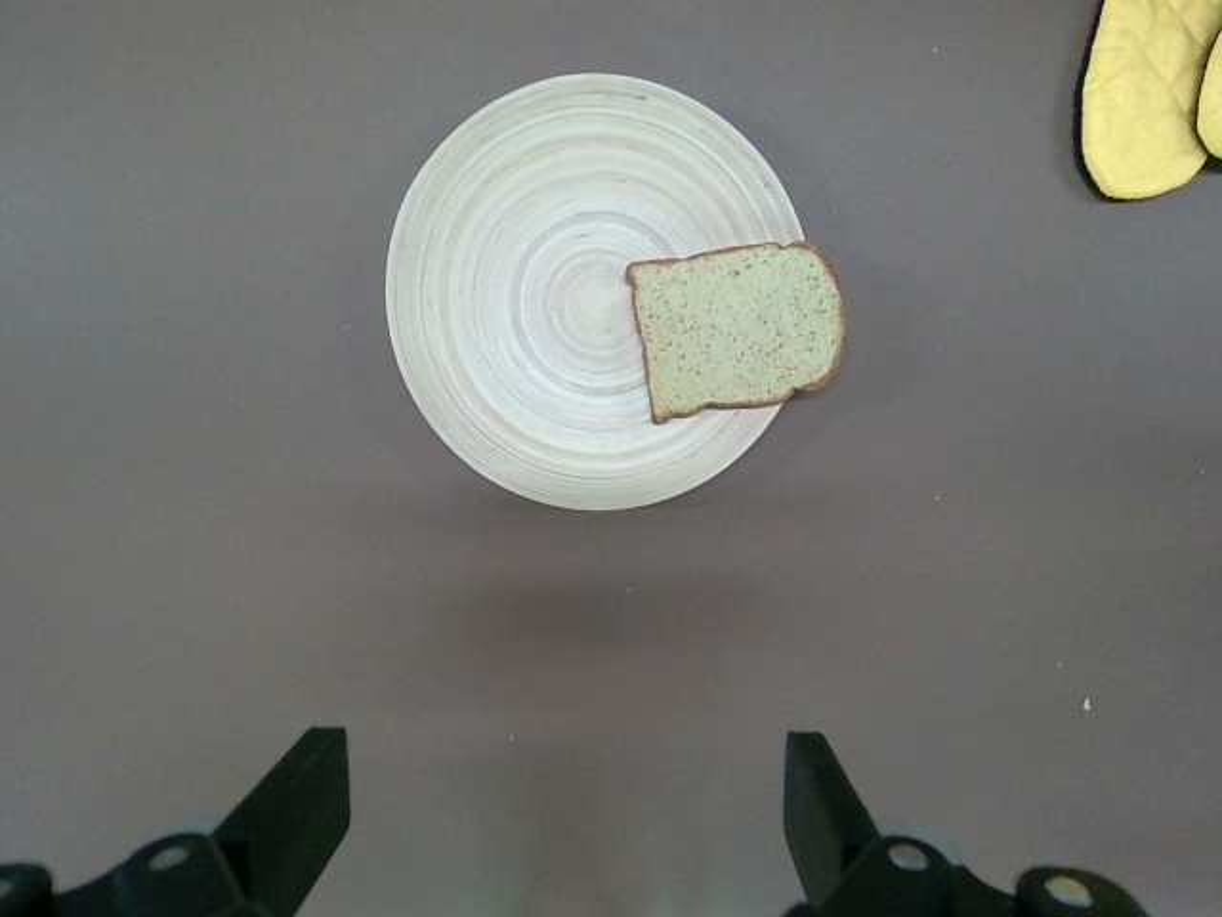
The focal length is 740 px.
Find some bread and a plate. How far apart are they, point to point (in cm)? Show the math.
Bread: at (739, 325), depth ~ 50.9 cm
Plate: at (587, 172), depth ~ 51.7 cm
Gap across the image ~ 15.1 cm
Depth gap = 51.7 - 50.9 = 0.8 cm
Distance = sqrt(gap across the image**2 + depth gap**2) = sqrt(15.1**2 + 0.8**2) = 15.1 cm
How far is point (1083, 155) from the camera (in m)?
0.523
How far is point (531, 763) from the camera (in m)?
0.623
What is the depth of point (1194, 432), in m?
0.569
